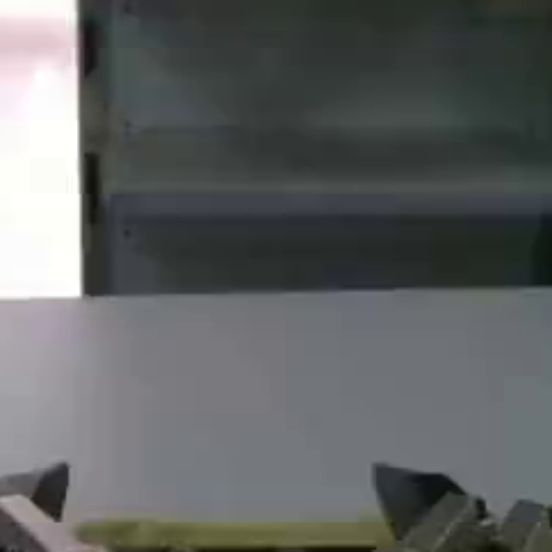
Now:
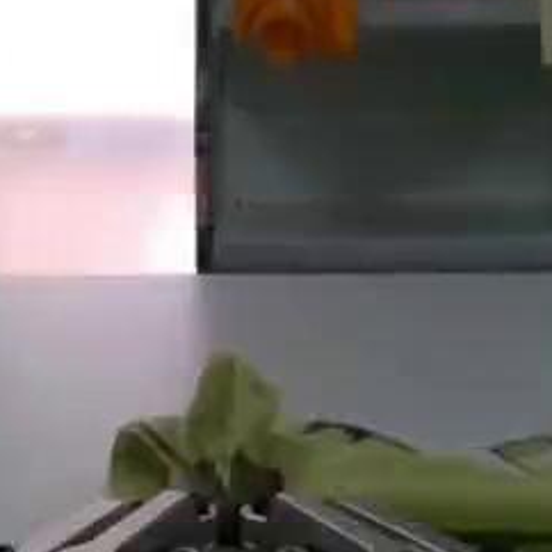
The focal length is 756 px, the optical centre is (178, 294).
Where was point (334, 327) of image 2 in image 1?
[295, 425]
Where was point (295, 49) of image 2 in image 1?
out of view
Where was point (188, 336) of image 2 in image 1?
[105, 456]
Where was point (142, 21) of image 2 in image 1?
out of view
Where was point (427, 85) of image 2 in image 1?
out of view
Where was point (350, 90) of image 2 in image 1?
out of view
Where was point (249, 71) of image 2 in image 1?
out of view
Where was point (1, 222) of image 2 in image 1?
out of view
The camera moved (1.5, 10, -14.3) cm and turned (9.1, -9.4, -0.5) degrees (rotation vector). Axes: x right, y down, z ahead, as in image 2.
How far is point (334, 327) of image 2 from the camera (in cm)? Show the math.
In image 1: (295, 425)
Lens distortion: small
Corrected for the turn = (295, 425) rotated by (-9.1, 9.4, 0.5) degrees = (433, 564)
Shift in y = 564 - 327 = 237 px
Pixels from centre = 564 - 294 = 270 px
Depth = (focal length × move down - pixels from centre × move ahead) / shift = (756 × 10 - 270 × (-14.3)) / 237 = (7560 - (-3861)) / 237 = 11421 / 237 = 48.2 cm
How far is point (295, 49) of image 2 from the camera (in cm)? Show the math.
In image 1: out of view, so can't triangulate
Depth ≈ 111.3 cm
